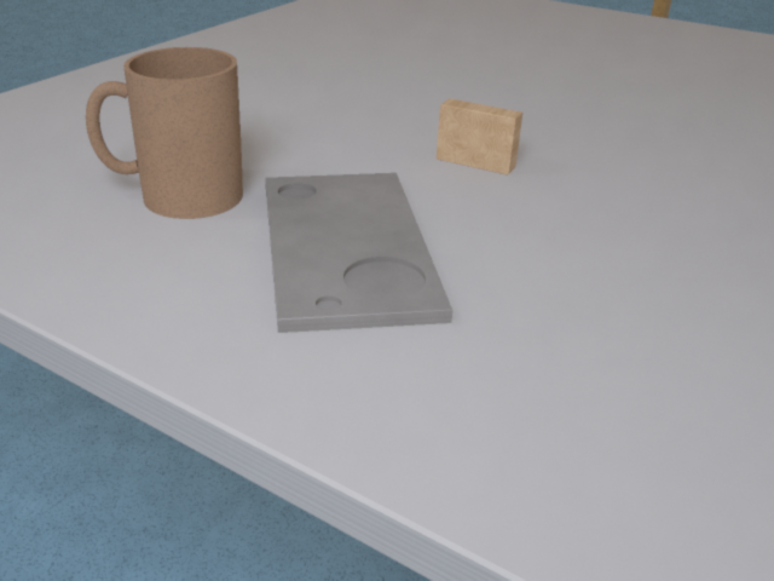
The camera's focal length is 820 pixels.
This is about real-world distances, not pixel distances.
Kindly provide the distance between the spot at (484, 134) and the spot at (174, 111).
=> 25 cm.
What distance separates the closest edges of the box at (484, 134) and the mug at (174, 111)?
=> 17 cm.
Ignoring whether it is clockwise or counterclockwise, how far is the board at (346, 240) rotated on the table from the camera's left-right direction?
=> 81°.
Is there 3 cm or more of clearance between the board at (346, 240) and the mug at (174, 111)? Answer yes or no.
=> No.
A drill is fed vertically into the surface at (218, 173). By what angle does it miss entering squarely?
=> 89°.
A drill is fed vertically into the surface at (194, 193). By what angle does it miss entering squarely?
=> 89°.
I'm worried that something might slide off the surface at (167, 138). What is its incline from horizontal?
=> 89°.
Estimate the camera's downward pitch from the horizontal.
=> 32°.
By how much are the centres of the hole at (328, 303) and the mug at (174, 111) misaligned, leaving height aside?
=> 19 cm.
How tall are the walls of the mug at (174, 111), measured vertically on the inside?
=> 10 cm.
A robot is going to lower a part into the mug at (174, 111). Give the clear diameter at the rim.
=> 7 cm.
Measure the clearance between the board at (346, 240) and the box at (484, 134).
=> 6 cm.
